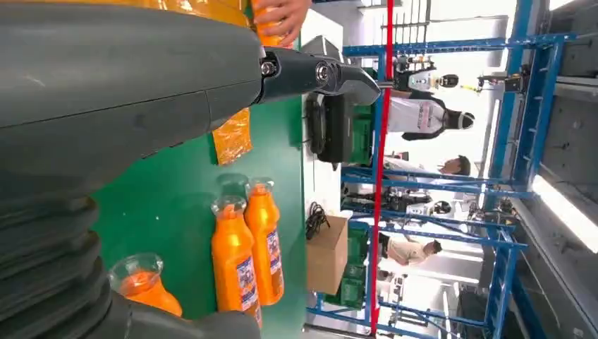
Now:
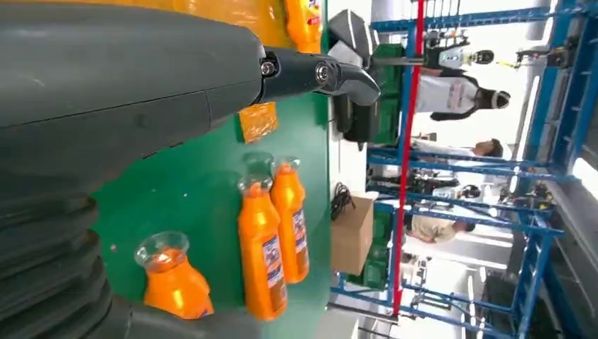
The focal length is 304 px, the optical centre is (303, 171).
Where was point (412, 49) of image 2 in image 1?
[382, 73]
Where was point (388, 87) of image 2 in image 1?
[361, 108]
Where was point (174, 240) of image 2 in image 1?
[148, 261]
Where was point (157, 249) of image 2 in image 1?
[129, 272]
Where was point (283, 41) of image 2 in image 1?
hidden
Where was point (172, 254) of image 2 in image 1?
[145, 276]
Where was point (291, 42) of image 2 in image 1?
hidden
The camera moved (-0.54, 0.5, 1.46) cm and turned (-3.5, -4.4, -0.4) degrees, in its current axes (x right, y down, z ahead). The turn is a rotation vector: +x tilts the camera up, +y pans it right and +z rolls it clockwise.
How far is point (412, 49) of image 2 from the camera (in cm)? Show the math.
Same point in image 1: (382, 73)
Lens distortion: small
With the camera's turn undone = (382, 73) rotated by (3.5, 4.4, 0.4) degrees = (410, 50)
Disparity in x = 410 - 412 = -2 px, too small to triangulate
Depth by eye ≈ 248.4 cm
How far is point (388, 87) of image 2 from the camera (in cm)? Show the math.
Same point in image 1: (361, 108)
Lens distortion: small
With the camera's turn undone = (361, 108) rotated by (3.5, 4.4, 0.4) degrees = (387, 88)
Disparity in x = 387 - 388 = -1 px, too small to triangulate
Depth by eye ≈ 258.3 cm
